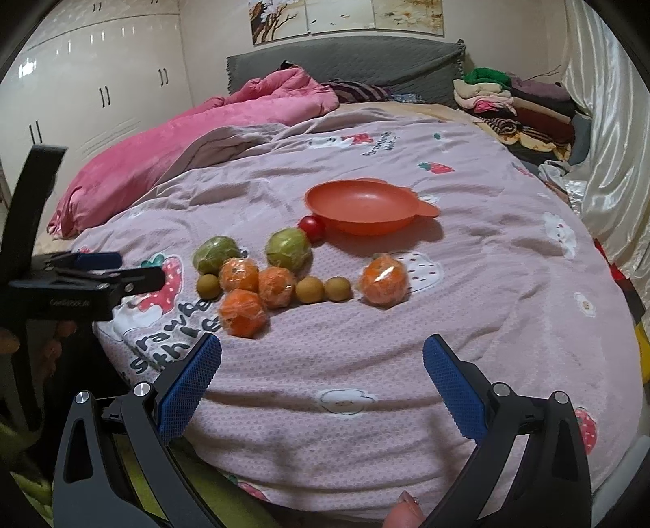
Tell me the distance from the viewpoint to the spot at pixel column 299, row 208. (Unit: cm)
From where the picture was taken, the spot at pixel column 299, row 208 is about 33.9 centimetres away.
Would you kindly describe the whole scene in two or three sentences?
An orange plastic bowl sits on a bed covered with a pale pink sheet, next to several round items in green, brown, red and wrapped orange. A bright pink blanket, a grey headboard and a stack of folded fabrics are further back, with white cupboards on the left and a shiny pale curtain on the right. Black gripper parts with blue pads reach in from the bottom of the view.
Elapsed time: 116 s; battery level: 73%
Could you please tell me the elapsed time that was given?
116 s
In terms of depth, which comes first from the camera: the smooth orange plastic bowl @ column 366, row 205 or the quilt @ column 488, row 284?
Of the smooth orange plastic bowl @ column 366, row 205 and the quilt @ column 488, row 284, the camera is closer to the quilt.
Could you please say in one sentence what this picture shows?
A bed with a patterned pink sheet holds an orange bowl and a group of round fruit-like items, seen from behind a gripper's open jaws.
